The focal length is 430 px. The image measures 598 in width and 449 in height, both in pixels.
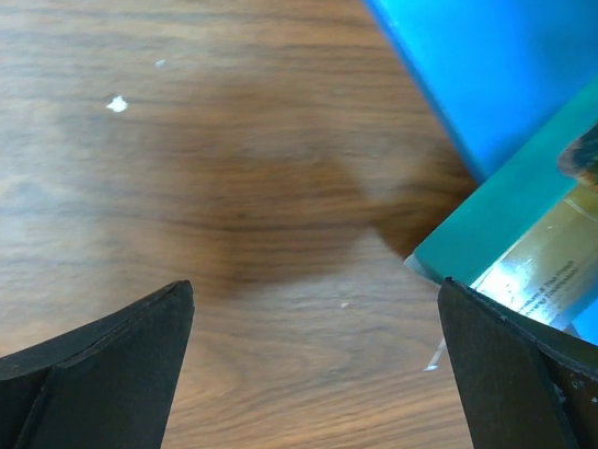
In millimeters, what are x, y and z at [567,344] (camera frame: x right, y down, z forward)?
(56, 25, 85)

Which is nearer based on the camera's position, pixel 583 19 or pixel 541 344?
pixel 541 344

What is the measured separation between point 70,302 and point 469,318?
14.7 cm

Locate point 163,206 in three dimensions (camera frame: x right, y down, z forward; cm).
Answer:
(-5.1, -0.7, 16.7)

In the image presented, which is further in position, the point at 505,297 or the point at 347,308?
the point at 347,308

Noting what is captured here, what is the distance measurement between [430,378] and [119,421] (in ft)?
0.545

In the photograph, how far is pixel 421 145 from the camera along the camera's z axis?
0.180 metres

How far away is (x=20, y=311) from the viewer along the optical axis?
6.60 inches

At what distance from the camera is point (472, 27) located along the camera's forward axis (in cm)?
15.9

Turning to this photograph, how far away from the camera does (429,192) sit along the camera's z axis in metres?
0.187

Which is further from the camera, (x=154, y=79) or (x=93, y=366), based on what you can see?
(x=154, y=79)

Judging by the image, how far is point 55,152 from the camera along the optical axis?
0.506 feet

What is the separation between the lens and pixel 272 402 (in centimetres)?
20.3

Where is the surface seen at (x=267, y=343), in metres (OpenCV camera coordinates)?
(-0.014, 0.053, 0.193)

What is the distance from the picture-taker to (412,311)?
0.667 feet

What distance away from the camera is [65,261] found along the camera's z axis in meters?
0.166

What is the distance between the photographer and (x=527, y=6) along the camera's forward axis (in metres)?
0.161

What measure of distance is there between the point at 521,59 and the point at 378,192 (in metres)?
0.076

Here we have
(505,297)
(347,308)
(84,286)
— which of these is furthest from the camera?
(347,308)

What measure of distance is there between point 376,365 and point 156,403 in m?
0.121

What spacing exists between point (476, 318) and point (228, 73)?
117mm

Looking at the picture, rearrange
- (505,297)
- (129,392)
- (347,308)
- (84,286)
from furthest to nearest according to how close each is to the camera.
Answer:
(347,308)
(84,286)
(505,297)
(129,392)

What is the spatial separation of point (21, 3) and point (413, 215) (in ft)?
0.524
